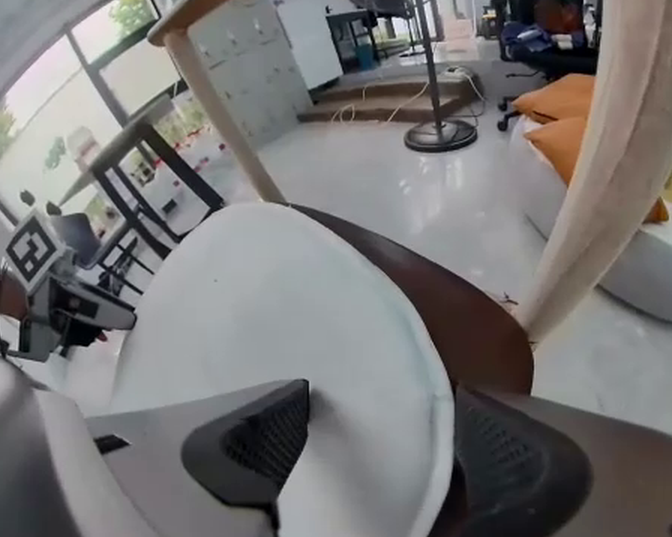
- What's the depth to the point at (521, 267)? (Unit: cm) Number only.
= 51
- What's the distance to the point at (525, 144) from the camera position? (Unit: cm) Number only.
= 48
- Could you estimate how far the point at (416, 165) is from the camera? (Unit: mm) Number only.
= 1007
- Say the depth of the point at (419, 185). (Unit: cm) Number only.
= 91
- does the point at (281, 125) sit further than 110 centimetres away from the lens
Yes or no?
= Yes
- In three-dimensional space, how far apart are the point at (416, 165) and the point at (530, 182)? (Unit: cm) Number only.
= 59
